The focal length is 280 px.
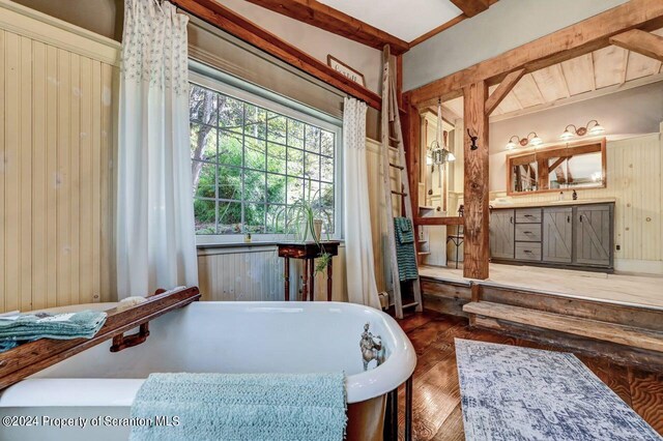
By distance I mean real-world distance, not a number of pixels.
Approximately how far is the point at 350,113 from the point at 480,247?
71.3 inches

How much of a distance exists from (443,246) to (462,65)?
2162 mm

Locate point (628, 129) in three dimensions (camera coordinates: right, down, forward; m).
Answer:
(4.12, -1.26, 3.87)

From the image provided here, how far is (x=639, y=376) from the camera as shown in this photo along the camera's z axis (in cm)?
174

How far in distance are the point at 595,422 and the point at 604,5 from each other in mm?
2889

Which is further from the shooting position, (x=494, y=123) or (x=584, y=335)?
(x=494, y=123)

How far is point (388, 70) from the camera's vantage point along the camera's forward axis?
9.98 ft

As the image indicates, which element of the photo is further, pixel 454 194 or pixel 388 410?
pixel 454 194

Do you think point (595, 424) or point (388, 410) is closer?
point (388, 410)

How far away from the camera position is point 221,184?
1.92 m

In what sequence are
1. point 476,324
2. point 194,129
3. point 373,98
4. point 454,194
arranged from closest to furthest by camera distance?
point 194,129, point 476,324, point 373,98, point 454,194

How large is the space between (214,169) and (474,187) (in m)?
2.36

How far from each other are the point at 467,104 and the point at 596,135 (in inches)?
109

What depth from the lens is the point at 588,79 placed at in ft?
12.2

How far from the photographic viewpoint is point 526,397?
1.46 meters

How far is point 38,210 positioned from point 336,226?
205cm

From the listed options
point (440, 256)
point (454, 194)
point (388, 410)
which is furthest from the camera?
point (454, 194)

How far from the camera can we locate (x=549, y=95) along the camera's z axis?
417 centimetres

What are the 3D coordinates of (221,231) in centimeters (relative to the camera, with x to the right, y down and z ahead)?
(-76, 8, 192)

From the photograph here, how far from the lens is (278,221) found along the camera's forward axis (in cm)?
225

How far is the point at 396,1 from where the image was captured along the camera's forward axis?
245 centimetres

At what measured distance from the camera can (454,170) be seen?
484 centimetres

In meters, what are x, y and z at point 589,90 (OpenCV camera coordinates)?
(3.75, -1.89, 4.04)
